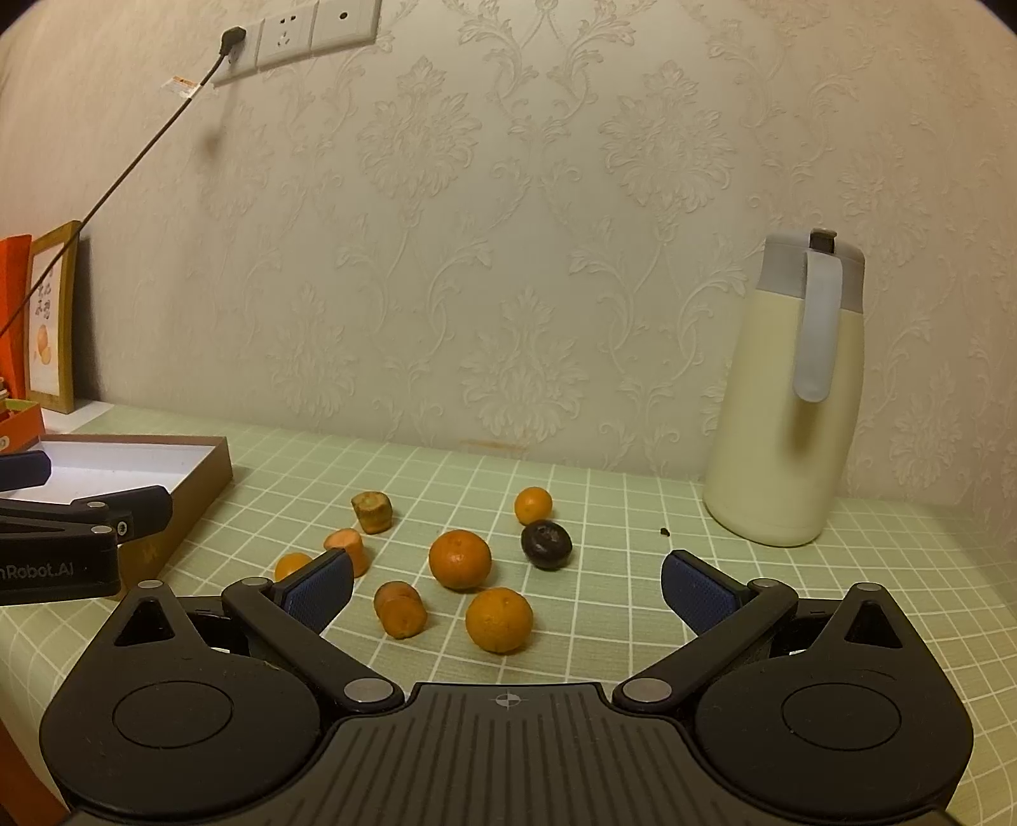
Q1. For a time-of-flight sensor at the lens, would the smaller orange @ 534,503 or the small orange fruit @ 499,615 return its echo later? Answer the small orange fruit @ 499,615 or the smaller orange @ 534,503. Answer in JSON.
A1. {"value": "the smaller orange"}

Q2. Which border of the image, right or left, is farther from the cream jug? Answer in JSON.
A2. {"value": "left"}

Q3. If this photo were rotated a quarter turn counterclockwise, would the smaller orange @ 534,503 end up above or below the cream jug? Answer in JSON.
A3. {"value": "below"}

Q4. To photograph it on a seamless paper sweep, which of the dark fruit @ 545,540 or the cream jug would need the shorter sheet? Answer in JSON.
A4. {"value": "the dark fruit"}

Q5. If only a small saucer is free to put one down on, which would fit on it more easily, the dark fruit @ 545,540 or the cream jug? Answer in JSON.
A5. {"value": "the dark fruit"}

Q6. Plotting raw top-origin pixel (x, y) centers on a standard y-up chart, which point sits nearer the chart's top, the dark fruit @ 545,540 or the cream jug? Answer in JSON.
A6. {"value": "the dark fruit"}

